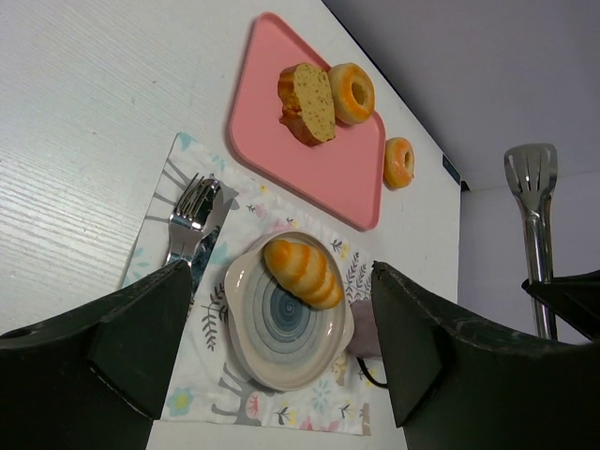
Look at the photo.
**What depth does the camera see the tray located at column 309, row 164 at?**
51.8 cm

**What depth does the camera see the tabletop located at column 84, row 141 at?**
31.3 cm

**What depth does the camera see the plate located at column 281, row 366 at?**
42.5 cm

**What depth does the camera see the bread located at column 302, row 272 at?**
41.9 cm

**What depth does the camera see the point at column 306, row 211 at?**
50.1 cm

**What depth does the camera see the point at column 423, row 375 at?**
9.2 cm

